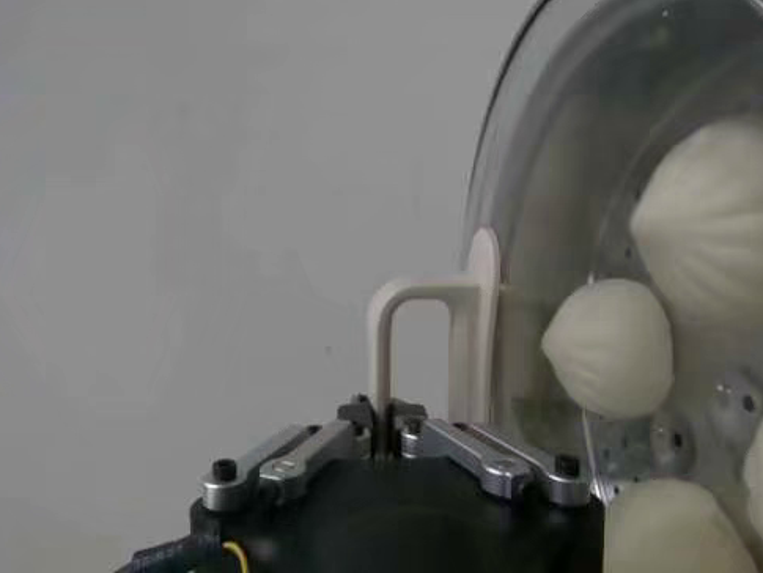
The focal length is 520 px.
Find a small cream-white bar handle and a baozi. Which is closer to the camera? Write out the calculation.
Small cream-white bar handle: at (468, 290), depth ≈ 23.3 cm
Baozi: at (608, 343), depth ≈ 26.3 cm
Compare the depths: 23.3 < 26.3
Closer: small cream-white bar handle
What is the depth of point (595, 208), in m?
0.29
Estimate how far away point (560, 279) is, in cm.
32.0
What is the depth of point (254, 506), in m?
0.15
